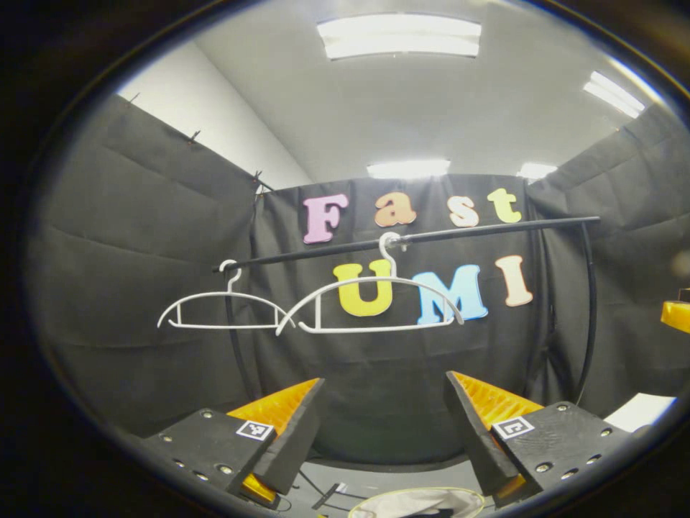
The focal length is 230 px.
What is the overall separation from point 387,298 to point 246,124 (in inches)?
84.22

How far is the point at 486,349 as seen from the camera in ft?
2.929

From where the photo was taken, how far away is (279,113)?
199.7 cm

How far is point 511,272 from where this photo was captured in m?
0.976

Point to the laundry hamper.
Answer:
(420, 502)

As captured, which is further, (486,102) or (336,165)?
(336,165)

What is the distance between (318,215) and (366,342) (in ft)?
2.654

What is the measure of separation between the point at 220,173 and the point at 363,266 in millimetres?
1067

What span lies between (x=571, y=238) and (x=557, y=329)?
1.829ft

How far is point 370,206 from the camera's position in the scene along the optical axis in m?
1.233

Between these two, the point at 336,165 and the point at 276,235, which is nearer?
the point at 276,235

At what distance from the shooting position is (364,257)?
115.9cm

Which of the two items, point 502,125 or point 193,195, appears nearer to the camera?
point 193,195

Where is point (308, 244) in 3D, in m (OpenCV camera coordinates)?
(-0.201, -0.087, 1.250)

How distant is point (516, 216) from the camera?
3.606ft

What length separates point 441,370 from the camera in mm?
920

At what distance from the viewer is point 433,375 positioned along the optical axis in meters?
0.926

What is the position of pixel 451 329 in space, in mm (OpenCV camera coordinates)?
(497, 385, 967)
